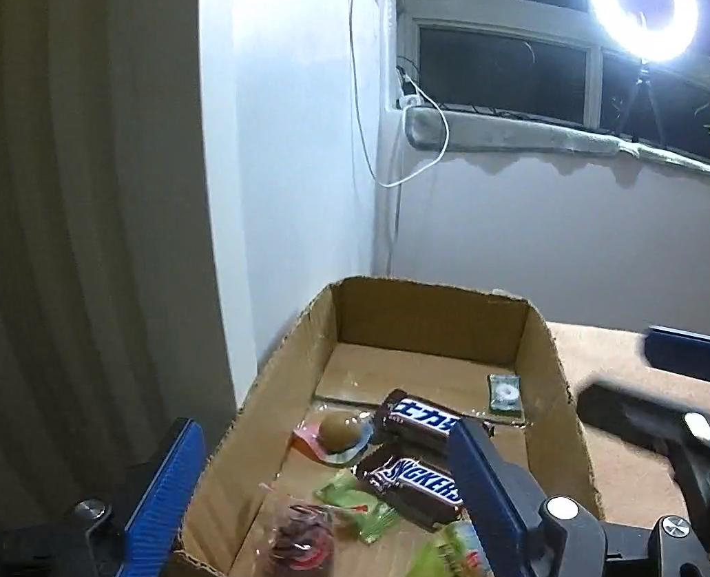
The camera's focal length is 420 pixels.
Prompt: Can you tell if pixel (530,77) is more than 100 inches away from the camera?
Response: nope

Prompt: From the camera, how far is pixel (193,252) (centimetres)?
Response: approximately 15.9 centimetres

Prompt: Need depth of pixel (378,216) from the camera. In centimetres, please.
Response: approximately 80.2 centimetres

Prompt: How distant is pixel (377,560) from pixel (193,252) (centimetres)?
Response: approximately 16.9 centimetres

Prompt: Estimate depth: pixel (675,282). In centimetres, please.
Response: approximately 75.0 centimetres

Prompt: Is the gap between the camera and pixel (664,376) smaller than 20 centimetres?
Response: nope

